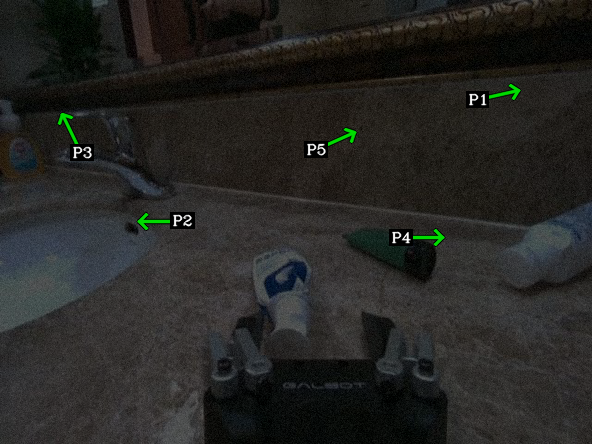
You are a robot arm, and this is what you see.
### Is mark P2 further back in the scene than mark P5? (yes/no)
yes

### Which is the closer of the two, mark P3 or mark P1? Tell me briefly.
Mark P1, it seems.

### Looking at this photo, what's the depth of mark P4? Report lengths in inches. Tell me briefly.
Its depth is about 13.2 inches.

